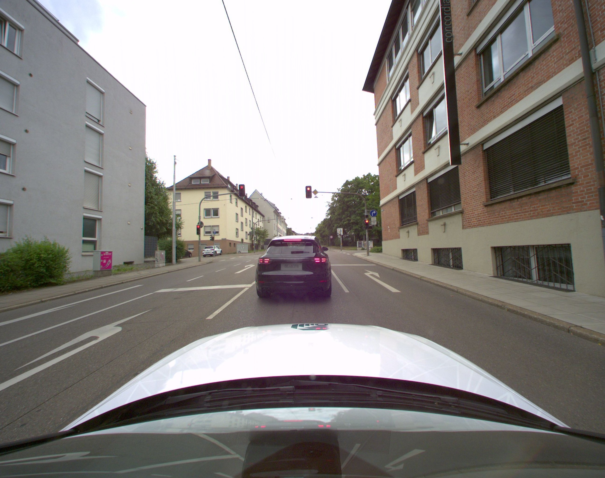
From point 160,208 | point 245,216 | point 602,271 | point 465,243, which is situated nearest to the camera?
point 602,271

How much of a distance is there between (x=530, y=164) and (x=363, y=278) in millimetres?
6083

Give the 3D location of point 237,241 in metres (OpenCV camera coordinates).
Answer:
(-13.16, 0.78, 42.72)

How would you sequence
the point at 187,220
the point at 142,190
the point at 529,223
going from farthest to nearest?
1. the point at 187,220
2. the point at 142,190
3. the point at 529,223

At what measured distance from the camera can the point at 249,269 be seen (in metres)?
12.5

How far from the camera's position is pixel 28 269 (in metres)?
8.57

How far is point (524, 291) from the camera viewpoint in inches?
225

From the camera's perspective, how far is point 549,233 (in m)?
6.05

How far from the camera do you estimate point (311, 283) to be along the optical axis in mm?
5241

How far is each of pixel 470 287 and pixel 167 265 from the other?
58.1ft

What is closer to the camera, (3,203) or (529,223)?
(529,223)

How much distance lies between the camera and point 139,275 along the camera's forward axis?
11747mm

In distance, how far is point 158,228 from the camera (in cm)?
1954

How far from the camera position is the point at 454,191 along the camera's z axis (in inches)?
401

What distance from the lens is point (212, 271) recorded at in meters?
12.9

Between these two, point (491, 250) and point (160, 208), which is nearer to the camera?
point (491, 250)

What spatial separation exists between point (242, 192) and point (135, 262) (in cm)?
959

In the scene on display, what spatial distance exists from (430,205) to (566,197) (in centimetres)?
653

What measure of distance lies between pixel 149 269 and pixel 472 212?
1757 cm

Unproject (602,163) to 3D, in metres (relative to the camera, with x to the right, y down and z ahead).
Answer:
(6.45, -1.60, 4.94)

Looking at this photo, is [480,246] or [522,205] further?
[480,246]

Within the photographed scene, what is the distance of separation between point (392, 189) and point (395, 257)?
16.8 feet

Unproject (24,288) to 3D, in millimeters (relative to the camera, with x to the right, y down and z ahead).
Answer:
(-10421, 1841, 8354)
